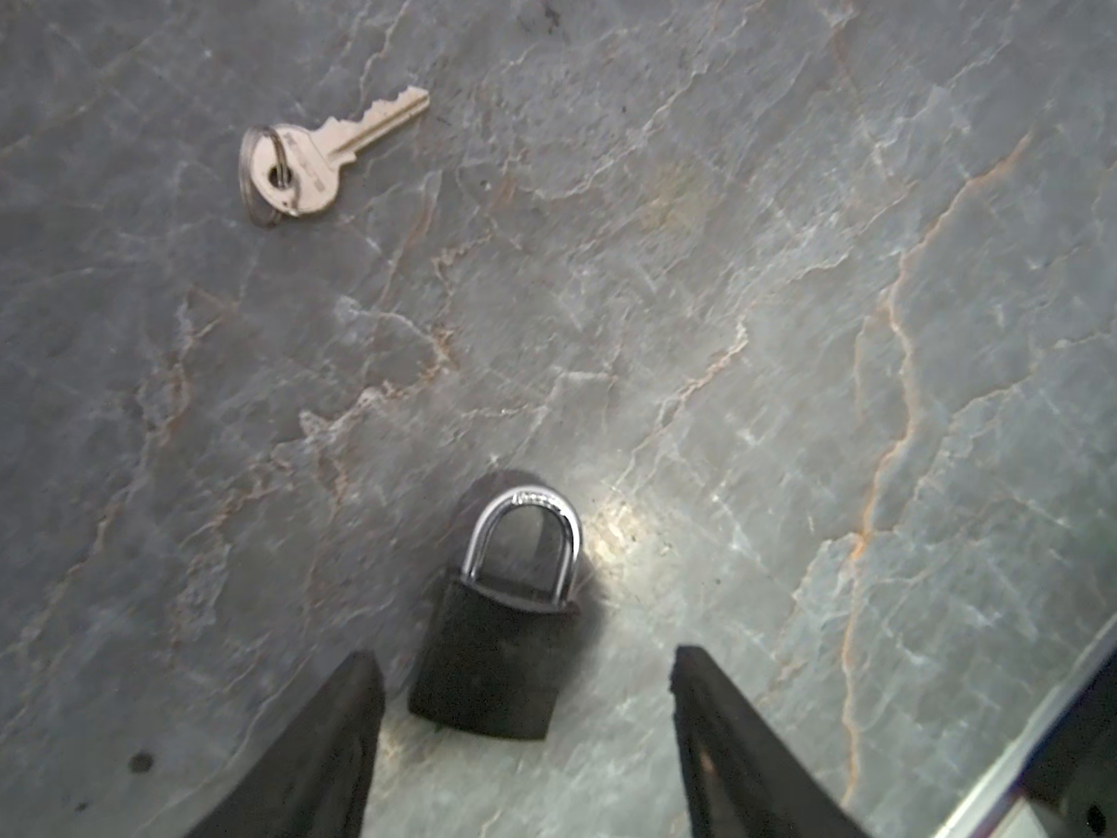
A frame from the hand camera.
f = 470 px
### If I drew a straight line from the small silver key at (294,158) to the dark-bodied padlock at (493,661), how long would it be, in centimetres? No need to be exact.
11

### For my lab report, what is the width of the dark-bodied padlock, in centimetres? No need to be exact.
3

